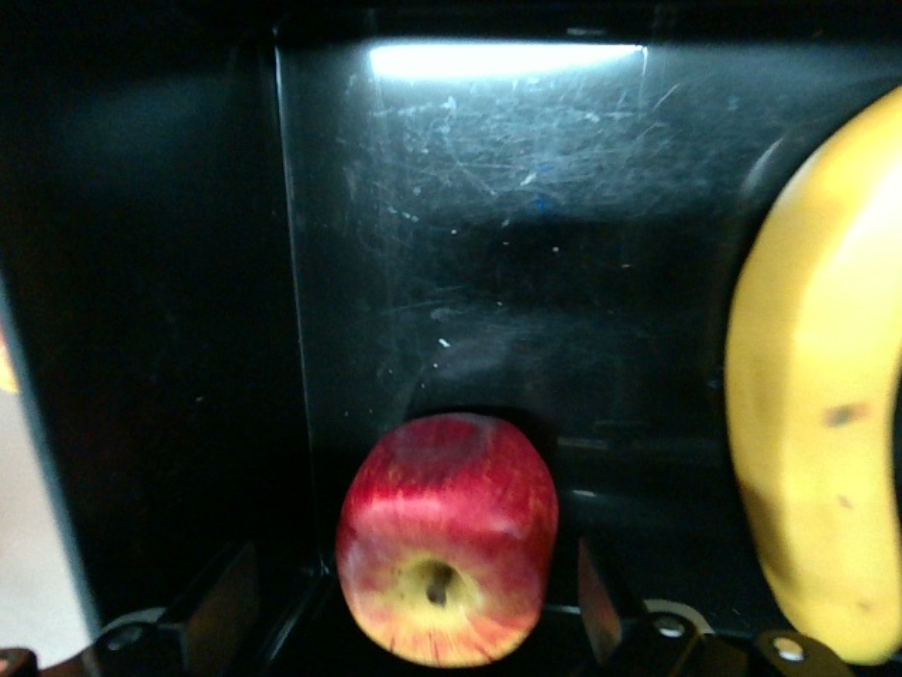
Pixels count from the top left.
(1) In the camera frame (x right, y forward, z up), what are the coordinates of the banana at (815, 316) if the origin is placed at the point where the gripper's fingertips meet? Use centimeters.
Solution: [10.0, -3.0, 6.9]
(2) What would the camera-frame (x right, y forward, z up) coordinates of the apple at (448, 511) be, in centimeters, if you shifted the origin to the gripper's fingertips?
Solution: [0.9, -2.0, 1.8]
